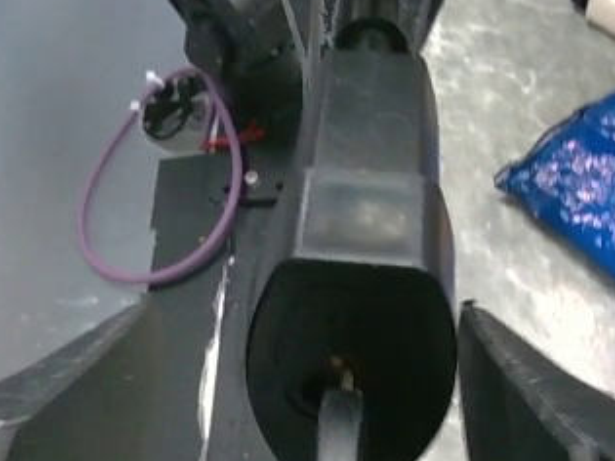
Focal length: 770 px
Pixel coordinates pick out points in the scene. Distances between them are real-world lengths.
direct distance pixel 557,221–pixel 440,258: 16.9 in
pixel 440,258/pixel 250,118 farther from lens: Pixel 250,118
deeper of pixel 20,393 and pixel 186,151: Pixel 186,151
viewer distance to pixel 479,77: 23.6 in
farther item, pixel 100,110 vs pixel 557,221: Pixel 100,110
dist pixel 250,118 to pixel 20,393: 19.8 in
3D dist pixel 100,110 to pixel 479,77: 12.4 in
